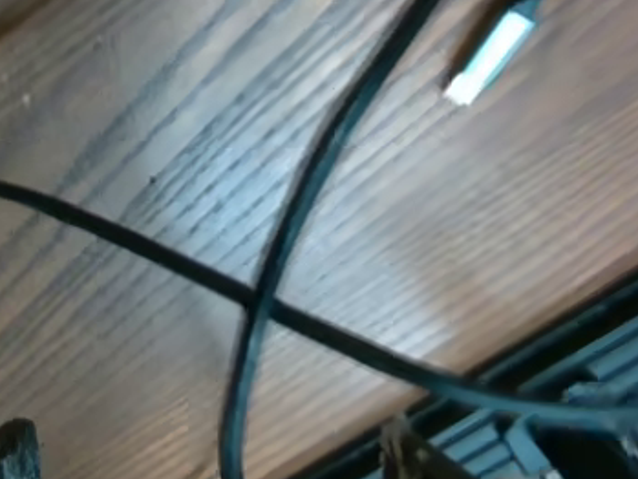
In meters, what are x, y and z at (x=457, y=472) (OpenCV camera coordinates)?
(0.017, 0.030, 0.079)

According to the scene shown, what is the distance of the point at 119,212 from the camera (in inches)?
6.70

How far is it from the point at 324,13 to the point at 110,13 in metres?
0.056

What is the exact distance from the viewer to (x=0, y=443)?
0.075 metres

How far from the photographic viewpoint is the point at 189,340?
208 millimetres

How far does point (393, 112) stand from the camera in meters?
0.186

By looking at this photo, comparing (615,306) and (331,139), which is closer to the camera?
(331,139)

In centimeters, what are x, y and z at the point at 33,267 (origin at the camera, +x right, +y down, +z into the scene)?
(-8.7, 0.9, 17.0)

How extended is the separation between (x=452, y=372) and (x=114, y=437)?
0.482ft

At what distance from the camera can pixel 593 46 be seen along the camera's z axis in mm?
198

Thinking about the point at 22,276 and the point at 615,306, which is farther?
the point at 615,306

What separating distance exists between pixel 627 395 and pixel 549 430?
0.136 ft

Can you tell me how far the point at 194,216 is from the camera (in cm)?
18.0

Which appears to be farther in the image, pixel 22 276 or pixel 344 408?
pixel 344 408

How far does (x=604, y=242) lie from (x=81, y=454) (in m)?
0.223

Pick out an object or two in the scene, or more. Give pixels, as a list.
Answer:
- cables (90,227)

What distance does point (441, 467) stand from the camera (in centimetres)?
8.1

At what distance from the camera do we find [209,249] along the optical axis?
0.622 ft
